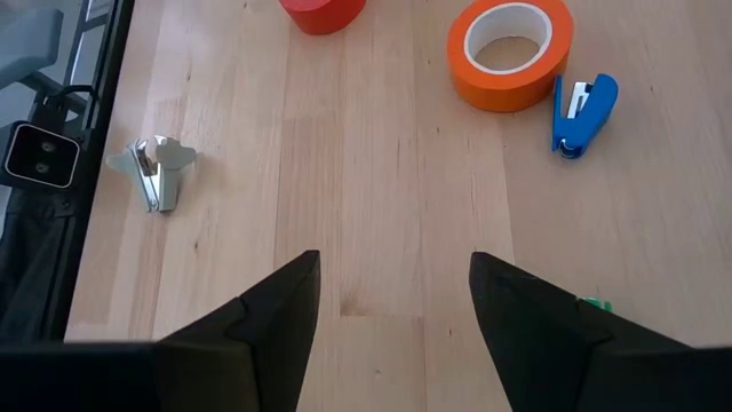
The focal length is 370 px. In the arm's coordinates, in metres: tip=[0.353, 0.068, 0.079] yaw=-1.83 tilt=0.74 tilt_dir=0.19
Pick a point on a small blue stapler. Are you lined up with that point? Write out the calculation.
Small blue stapler: at (575, 129)
Spot straight below the gripper: (451, 289)
Offset right in the image ≈ 0.064 m
Offset up in the image ≈ 0.070 m
Image right, in the arm's axes = (cos(yaw), sin(yaw)) = (cos(-1.83), sin(-1.83)) = (-0.256, -0.967)
Image up, in the arm's axes = (-sin(yaw), cos(yaw)) = (0.967, -0.256)
Move = offset right × image right + offset up × image up = 0.064 × (-0.256, -0.967) + 0.070 × (0.967, -0.256) = (0.051, -0.080) m
Goal = tip + move = (0.353, 0.068) + (0.051, -0.080) = (0.404, -0.012) m
Distance to move = √(0.051² + (-0.080)²) = 0.095 m
Lined up (within 0.02 m)? 0.095 ≥ 0.02, so no
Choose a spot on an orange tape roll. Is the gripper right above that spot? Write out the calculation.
Orange tape roll: at (499, 90)
Spot straight below the gripper: (451, 289)
Offset right in the image ≈ 0.033 m
Offset up in the image ≈ 0.095 m
Image right, in the arm's axes = (cos(yaw), sin(yaw)) = (cos(-1.83), sin(-1.83)) = (-0.256, -0.967)
Image up, in the arm's axes = (-sin(yaw), cos(yaw)) = (0.967, -0.256)
Move = offset right × image right + offset up × image up = 0.033 × (-0.256, -0.967) + 0.095 × (0.967, -0.256) = (0.083, -0.056) m
Goal = tip + move = (0.353, 0.068) + (0.083, -0.056) = (0.436, 0.012) m
Distance to move = √(0.083² + (-0.056)²) = 0.100 m
Lined up (within 0.02 m)? 0.100 ≥ 0.02, so no
